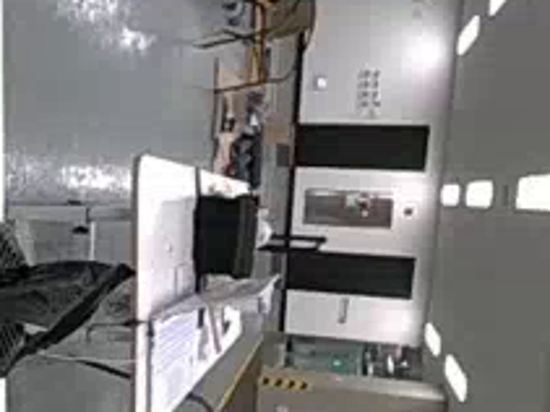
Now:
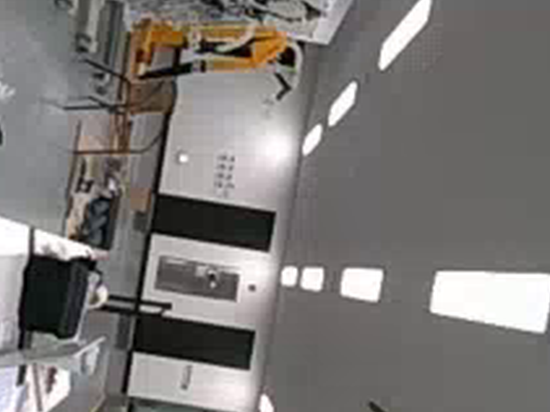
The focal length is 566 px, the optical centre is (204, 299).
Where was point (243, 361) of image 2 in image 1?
[403, 290]
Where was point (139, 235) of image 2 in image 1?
[283, 171]
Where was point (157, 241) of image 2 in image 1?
[302, 174]
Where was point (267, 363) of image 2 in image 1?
[430, 291]
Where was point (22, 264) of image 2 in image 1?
[191, 207]
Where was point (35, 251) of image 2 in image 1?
[202, 192]
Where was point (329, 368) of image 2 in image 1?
[507, 291]
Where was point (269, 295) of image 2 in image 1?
[428, 218]
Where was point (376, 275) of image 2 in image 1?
out of view
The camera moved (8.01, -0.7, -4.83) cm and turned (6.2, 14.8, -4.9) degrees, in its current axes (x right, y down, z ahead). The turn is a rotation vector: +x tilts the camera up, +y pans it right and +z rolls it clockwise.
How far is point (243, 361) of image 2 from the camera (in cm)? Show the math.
Match in image 1: (403, 290)
Lens distortion: small
Without the rotation = (403, 290) rotated by (-6.2, -14.8, 4.9) degrees = (247, 361)
Parallax in x = 247 - 243 = 4 px, too small to triangulate
Depth ~ 857.4 cm
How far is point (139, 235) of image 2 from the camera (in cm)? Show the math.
Match in image 1: (283, 171)
Lens distortion: small
Without the rotation = (283, 171) rotated by (-6.2, -14.8, 4.9) degrees = (144, 236)
Parallax in x = 144 - 139 = 5 px, too small to triangulate
Depth ~ 836.1 cm
